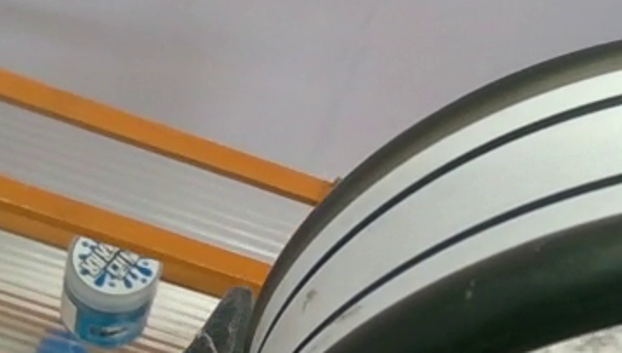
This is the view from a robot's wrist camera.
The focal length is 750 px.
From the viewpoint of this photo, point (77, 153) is 48.3 centimetres away.
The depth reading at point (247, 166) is 51.1 centimetres.
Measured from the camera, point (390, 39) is 65.4 centimetres away.
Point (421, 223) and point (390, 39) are 59.2 centimetres apart.
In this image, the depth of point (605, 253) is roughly 6.2 centimetres.
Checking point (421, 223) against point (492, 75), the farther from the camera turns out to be point (492, 75).
